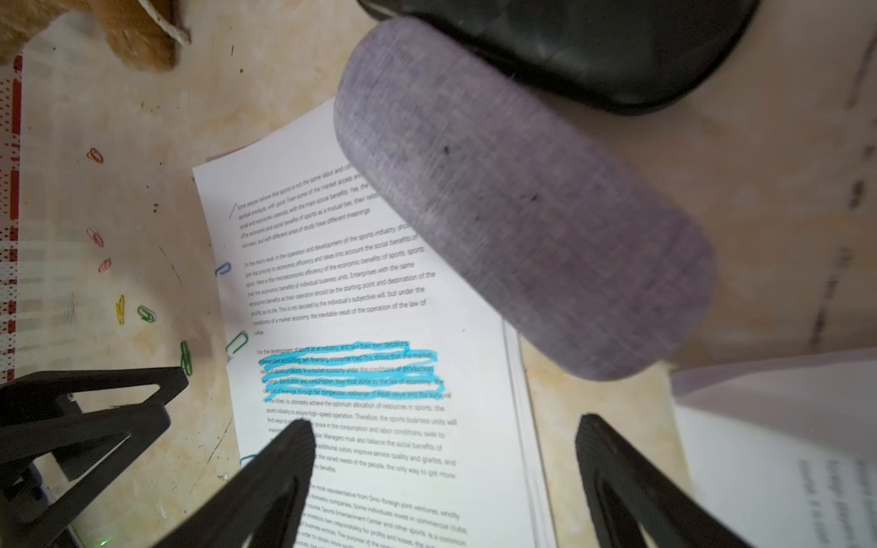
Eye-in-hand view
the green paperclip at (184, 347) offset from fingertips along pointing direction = 143 millimeters
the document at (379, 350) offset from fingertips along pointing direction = 75 millimeters
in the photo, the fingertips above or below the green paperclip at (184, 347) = below
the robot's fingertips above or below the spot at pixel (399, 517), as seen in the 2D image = above
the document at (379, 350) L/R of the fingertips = left
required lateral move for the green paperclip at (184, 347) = left
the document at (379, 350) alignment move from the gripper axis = left: 37 millimeters / down: 30 millimeters
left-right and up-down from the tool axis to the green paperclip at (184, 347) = left: 222 millimeters / down: 85 millimeters
